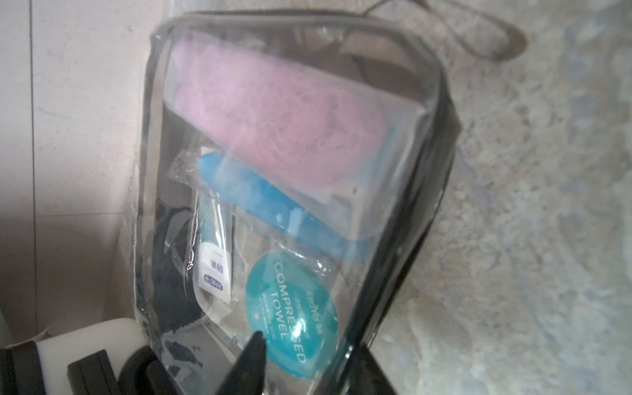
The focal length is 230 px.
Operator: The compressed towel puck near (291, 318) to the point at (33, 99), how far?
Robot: Approximately 29.0 centimetres
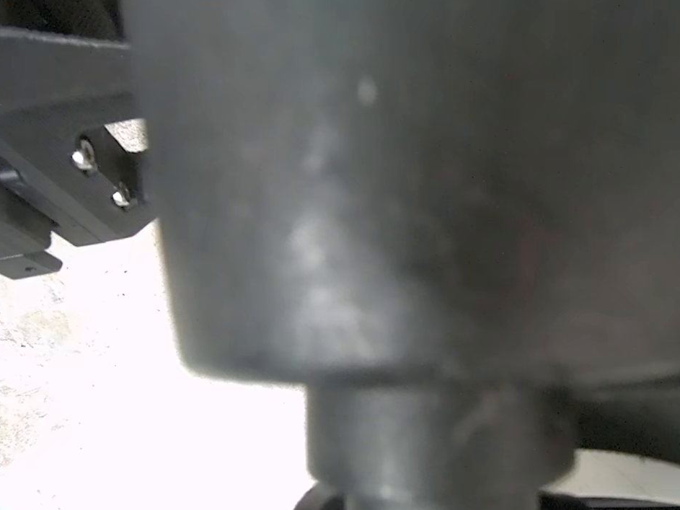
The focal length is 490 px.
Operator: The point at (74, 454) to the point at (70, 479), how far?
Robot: Approximately 1.2 centimetres
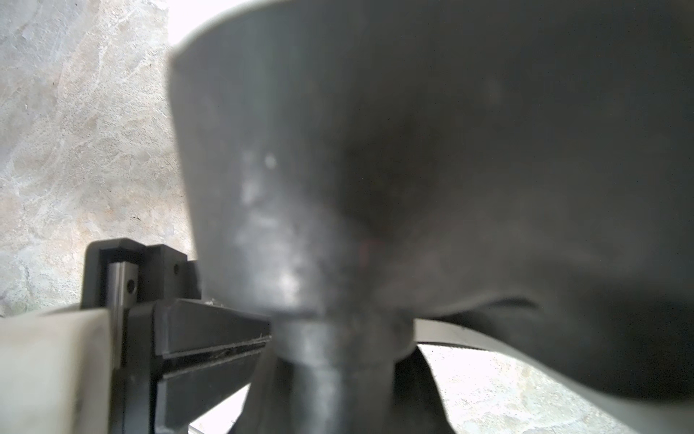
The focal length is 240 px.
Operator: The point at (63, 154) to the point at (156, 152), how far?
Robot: Approximately 12.6 centimetres
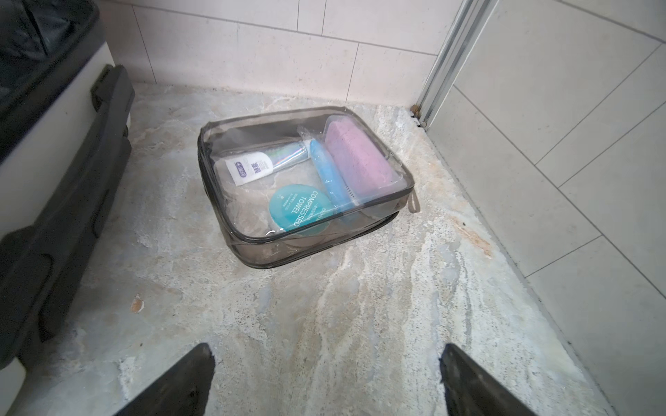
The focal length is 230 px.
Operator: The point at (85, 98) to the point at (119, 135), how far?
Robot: Approximately 2.8 centimetres
